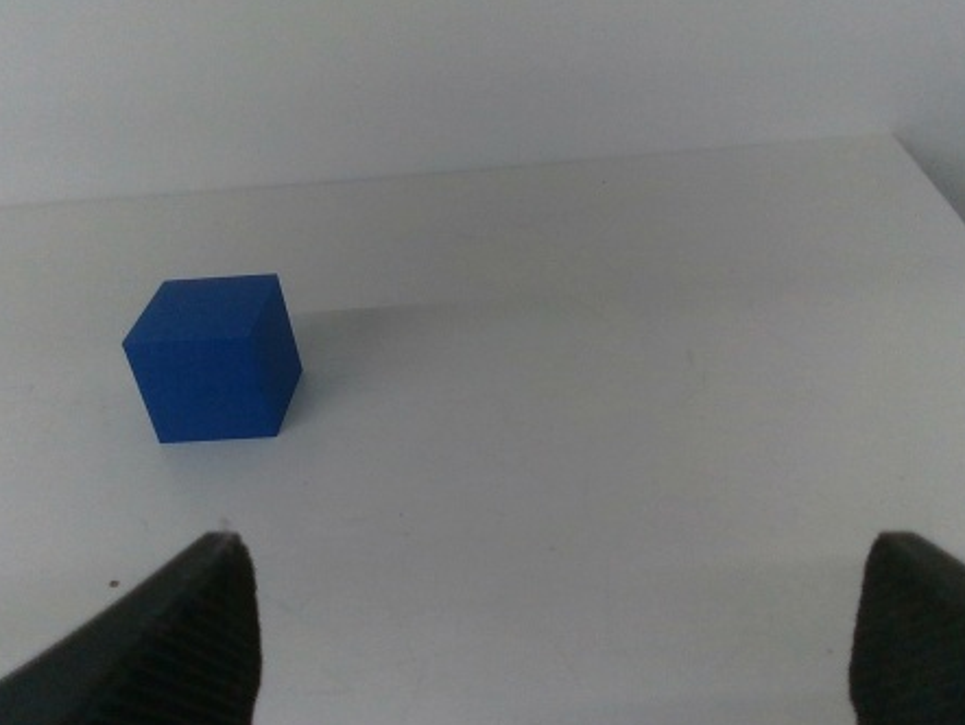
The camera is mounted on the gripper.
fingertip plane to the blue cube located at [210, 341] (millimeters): 265
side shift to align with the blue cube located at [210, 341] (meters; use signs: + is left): 0.12
